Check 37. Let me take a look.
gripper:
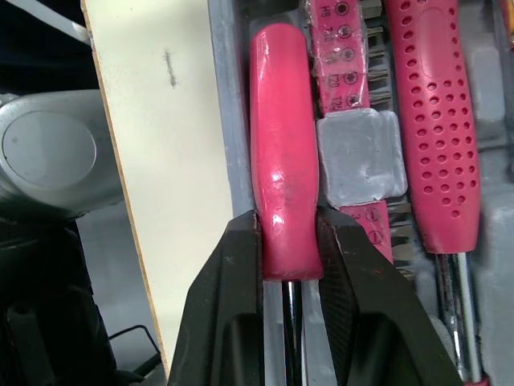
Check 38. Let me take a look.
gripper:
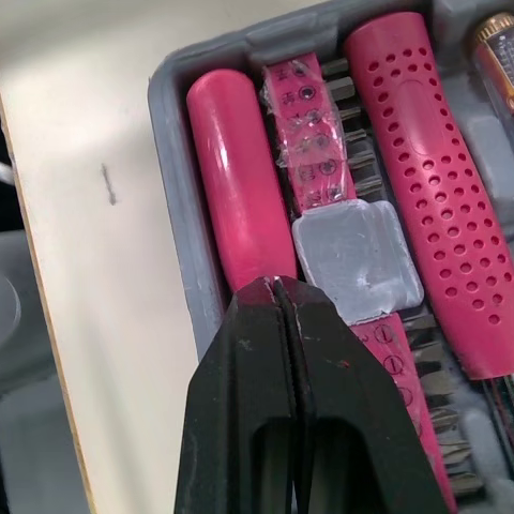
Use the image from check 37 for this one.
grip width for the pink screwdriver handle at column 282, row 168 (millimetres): 20
